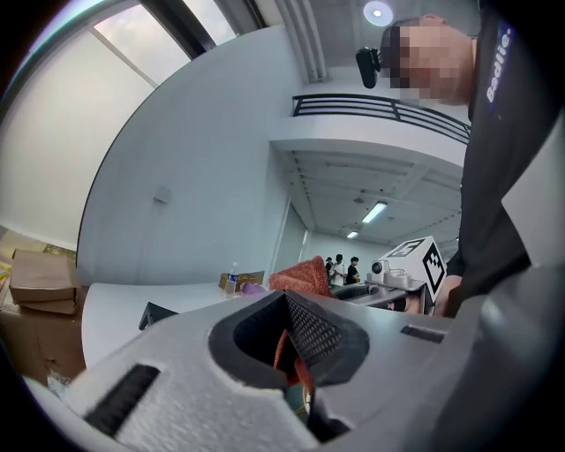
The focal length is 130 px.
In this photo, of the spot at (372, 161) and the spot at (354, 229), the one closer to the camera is the spot at (372, 161).
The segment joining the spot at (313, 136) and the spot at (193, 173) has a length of 128 centimeters.
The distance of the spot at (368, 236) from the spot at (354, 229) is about 81 centimeters.
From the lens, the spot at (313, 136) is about 132 centimeters away.
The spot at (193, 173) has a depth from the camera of 75 centimeters.
